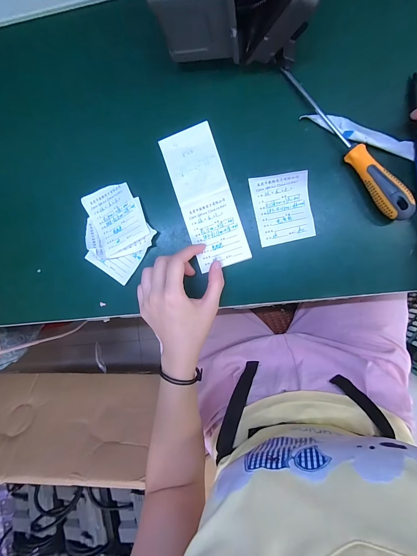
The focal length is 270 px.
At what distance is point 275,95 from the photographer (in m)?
0.32

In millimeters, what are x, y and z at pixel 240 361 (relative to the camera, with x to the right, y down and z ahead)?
(57, 147, 474)

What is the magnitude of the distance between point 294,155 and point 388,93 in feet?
0.40

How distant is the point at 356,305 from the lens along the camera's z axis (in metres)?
0.47

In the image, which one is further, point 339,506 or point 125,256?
point 125,256

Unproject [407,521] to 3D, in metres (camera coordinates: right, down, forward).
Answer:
(0.127, 0.156, 0.172)

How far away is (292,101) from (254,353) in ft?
1.23

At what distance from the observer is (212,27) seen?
265mm

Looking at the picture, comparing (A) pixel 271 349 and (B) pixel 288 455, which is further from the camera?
(A) pixel 271 349

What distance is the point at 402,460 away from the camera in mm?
213

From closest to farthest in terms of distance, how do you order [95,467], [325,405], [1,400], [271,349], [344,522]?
[344,522] → [325,405] → [271,349] → [95,467] → [1,400]

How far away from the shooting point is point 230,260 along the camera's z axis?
1.077 ft

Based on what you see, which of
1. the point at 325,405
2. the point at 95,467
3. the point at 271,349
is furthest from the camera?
the point at 95,467

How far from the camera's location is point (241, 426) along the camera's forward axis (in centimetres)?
40.2

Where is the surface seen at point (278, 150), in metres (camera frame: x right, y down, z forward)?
(0.085, -0.155, 0.325)

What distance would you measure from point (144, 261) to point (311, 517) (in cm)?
29.2

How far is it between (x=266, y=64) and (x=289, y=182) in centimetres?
14.0

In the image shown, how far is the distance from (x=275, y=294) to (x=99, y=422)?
503 millimetres

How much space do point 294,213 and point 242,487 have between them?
28.1 centimetres

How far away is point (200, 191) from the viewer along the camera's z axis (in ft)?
1.08

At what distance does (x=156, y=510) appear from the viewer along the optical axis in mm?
305

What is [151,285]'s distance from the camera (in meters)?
0.32
